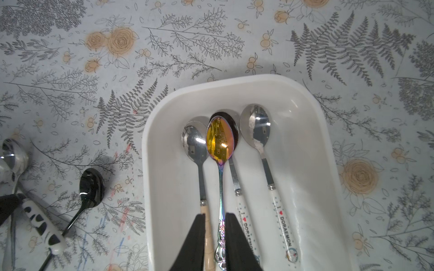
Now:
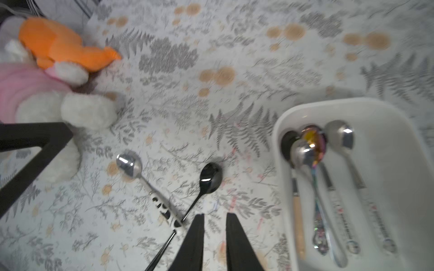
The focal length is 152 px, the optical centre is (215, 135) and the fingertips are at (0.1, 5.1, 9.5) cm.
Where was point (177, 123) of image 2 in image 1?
[54, 112]
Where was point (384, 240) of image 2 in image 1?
[287, 250]
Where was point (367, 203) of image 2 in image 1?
[275, 208]
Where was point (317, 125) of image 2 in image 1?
[229, 111]
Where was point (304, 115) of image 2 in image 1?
[204, 98]
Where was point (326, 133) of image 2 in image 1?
[237, 122]
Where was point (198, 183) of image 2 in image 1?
[80, 194]
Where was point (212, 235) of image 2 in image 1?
[97, 258]
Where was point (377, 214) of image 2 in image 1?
[283, 221]
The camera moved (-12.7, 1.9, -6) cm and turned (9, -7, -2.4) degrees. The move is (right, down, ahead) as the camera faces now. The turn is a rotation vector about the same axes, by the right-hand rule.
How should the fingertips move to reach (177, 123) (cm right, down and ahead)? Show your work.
Match in image 1: (54, 112)
Lens distortion: small
Corrected for the turn = (54, 112) rotated by (-9, 7, 2.4) degrees = (91, 132)
Shift in x = 91 - 177 = -86 px
Pixels from centre = 91 - 215 = -124 px
Depth = (focal length * move right - pixels from centre * move ahead) / shift = (152 * (-12.7) - (-124) * (-6)) / (-86) = (-1930.4 - 744) / (-86) = -2674.4 / (-86) = 31.1 cm
Right of the camera ~ -7.6 cm
Down from the camera ~ -2.2 cm
From the fingertips = (right, down, depth) - fingertips = (-7.6, -2.2, 31.1) - (0.1, 5.1, 9.5) = (-7.7, -7.3, 21.6) cm
Would closing now pinch that exact spot? no
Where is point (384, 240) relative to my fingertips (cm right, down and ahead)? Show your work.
Match in image 1: (287, 250)
Lens distortion: small
Corrected for the turn = (287, 250) rotated by (-9, 7, 2.4) degrees = (319, 309)
Shift in y = 309 - 240 = 69 px
Pixels from centre = 309 - 135 = 174 px
Depth = (focal length * move down - pixels from centre * move ahead) / shift = (152 * 1.9 - 174 * (-6)) / 69 = (288.8 - (-1044)) / 69 = 1332.8 / 69 = 19.3 cm
Right of the camera ~ 21.6 cm
Down from the camera ~ 12.5 cm
From the fingertips = (right, down, depth) - fingertips = (21.6, 12.5, 19.3) - (0.1, 5.1, 9.5) = (21.5, 7.4, 9.8) cm
Would closing now pinch that exact spot? no
